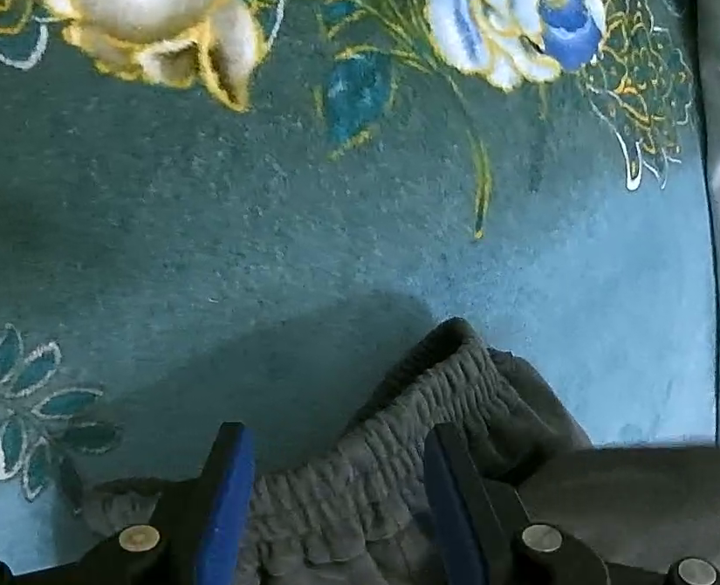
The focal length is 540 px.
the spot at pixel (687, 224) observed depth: 39.2 cm
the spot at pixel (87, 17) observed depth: 17.6 cm
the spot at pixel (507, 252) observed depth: 28.9 cm
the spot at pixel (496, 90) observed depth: 27.8 cm
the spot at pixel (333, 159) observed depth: 23.5 cm
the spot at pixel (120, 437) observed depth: 19.7 cm
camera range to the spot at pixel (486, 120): 27.6 cm
